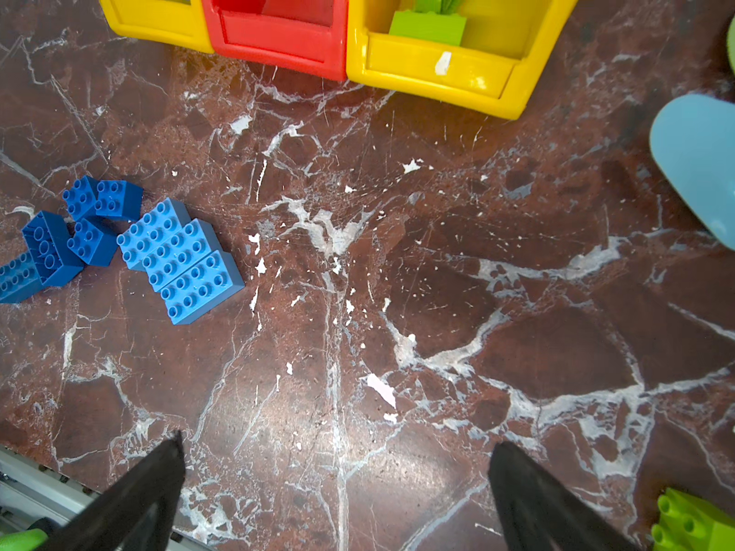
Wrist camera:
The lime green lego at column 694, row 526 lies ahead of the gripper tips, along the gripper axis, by 0.024 meters.
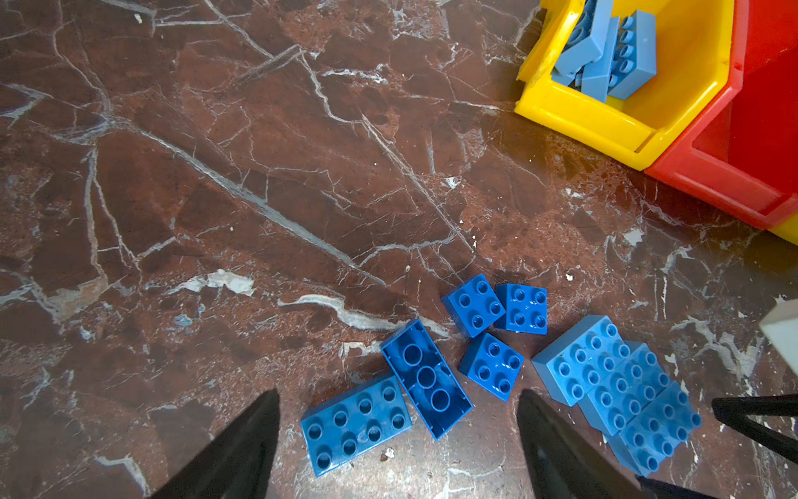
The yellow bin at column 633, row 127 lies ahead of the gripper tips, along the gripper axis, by 0.173 meters.
